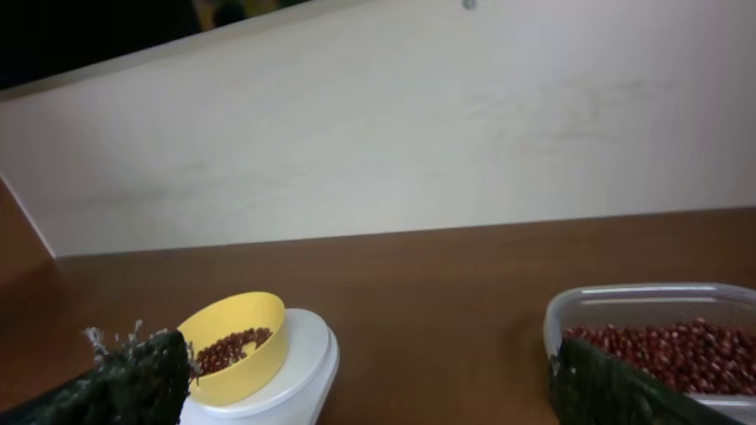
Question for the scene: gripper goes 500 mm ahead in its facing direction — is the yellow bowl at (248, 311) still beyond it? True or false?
False.
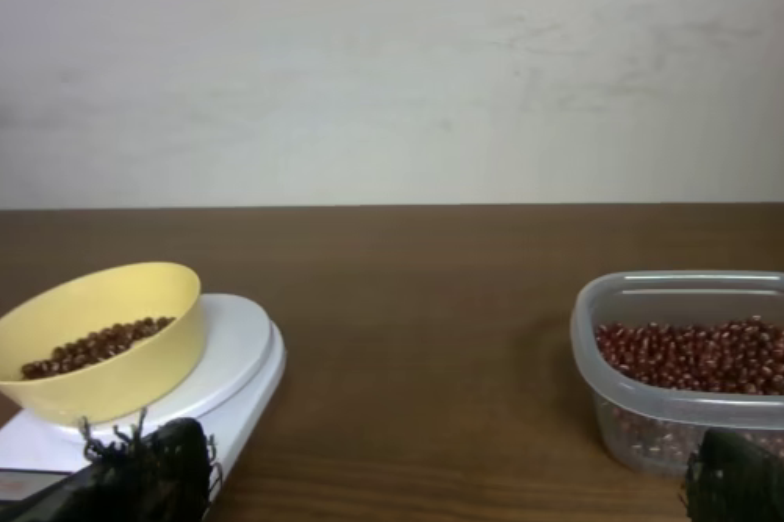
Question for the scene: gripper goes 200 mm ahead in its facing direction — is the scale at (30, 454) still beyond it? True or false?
False.
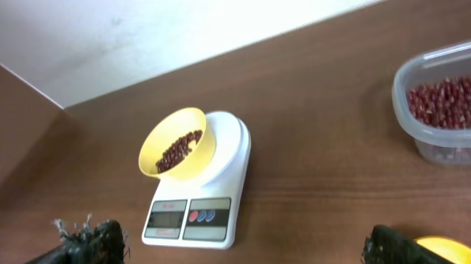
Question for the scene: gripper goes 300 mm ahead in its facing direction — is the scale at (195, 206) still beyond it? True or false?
False.
